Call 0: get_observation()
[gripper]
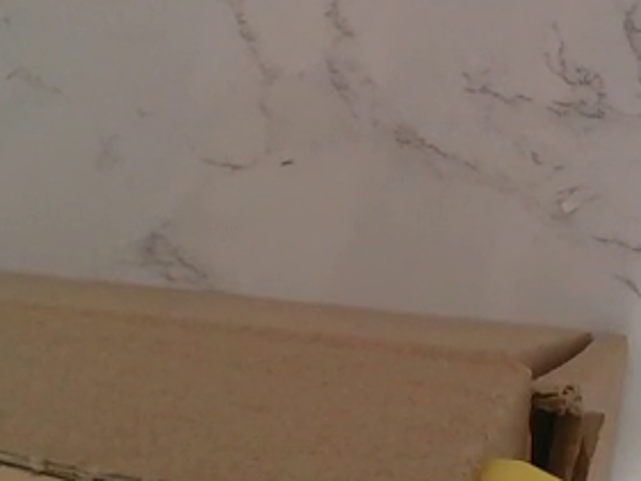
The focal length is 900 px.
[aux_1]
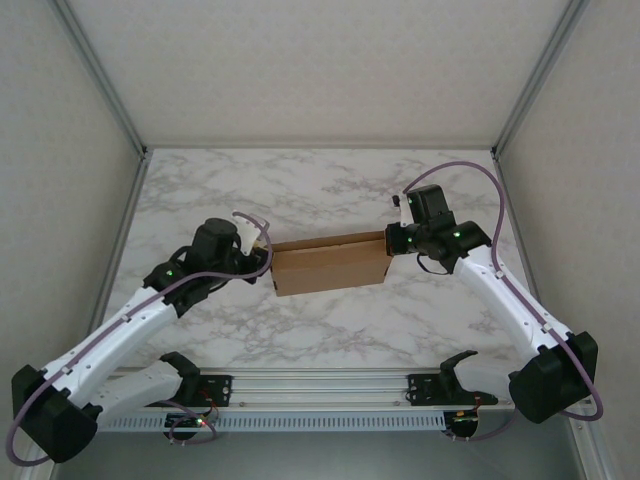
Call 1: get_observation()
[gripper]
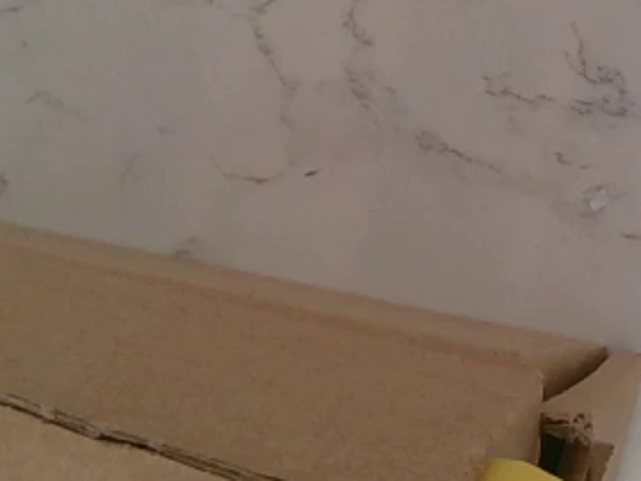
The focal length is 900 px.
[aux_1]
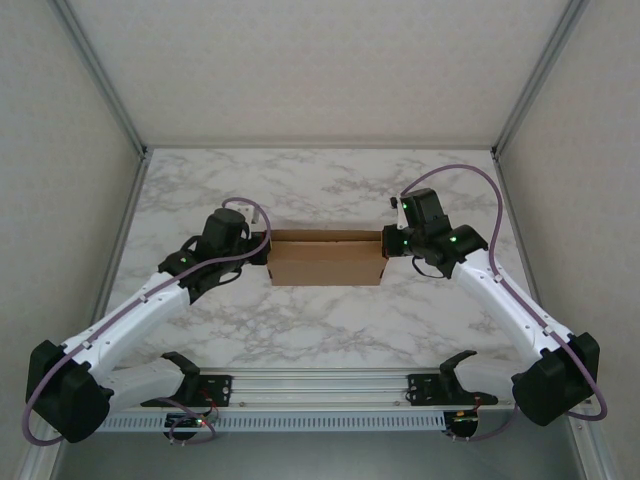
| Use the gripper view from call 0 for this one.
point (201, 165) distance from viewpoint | 32.1cm |
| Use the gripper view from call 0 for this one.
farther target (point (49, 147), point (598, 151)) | point (49, 147) |
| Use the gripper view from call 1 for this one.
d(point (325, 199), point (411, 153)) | 3.3cm |
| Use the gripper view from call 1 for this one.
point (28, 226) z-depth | 34.9cm |
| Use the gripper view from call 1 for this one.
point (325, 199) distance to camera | 30.5cm |
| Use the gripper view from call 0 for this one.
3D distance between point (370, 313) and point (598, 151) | 8.8cm |
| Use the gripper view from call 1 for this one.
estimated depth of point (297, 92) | 31.4cm |
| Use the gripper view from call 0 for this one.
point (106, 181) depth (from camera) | 33.5cm |
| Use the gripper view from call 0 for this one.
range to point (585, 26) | 27.6cm |
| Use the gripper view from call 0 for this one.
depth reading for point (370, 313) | 28.9cm |
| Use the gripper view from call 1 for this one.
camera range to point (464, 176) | 28.7cm |
